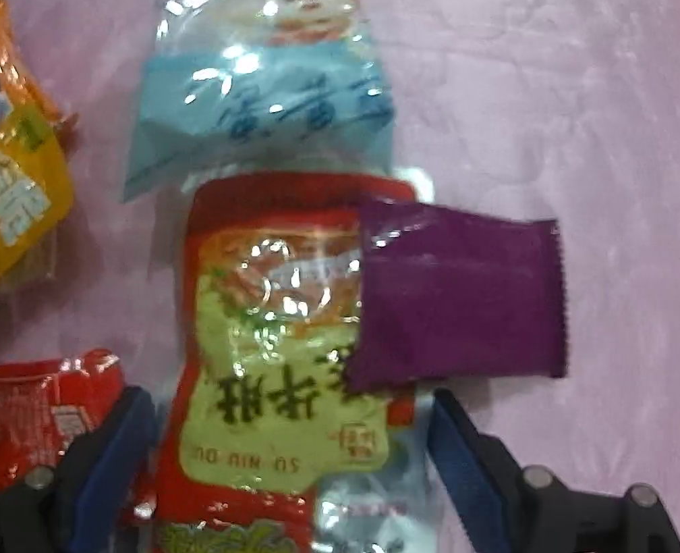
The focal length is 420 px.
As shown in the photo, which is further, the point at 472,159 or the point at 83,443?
the point at 472,159

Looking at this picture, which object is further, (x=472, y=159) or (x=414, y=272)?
(x=472, y=159)

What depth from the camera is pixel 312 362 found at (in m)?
0.099

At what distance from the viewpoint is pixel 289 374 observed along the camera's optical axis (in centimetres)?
9.7

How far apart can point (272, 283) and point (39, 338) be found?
0.296 feet

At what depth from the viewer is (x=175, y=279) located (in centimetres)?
12.4

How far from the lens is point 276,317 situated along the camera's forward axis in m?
0.101

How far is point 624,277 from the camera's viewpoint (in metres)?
0.132

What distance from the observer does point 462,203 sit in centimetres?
13.5

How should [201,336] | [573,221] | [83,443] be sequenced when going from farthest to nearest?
[573,221] > [201,336] > [83,443]

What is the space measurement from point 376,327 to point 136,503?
0.081 meters

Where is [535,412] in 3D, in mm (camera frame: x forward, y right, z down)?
(119, 65, 43)

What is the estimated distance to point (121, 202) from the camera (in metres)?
0.129

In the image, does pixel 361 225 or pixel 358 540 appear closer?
pixel 358 540

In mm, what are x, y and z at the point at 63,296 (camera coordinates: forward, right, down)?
(119, -95, 7)

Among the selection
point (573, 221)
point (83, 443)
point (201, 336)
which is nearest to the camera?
point (83, 443)

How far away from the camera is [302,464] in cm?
9.1

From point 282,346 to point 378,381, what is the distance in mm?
25

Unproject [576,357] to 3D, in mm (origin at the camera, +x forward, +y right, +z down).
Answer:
(124, 83, 27)

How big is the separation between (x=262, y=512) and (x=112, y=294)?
0.277ft

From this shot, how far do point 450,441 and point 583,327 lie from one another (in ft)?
0.231

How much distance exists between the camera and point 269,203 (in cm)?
10.9

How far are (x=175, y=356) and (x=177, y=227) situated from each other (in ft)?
0.138
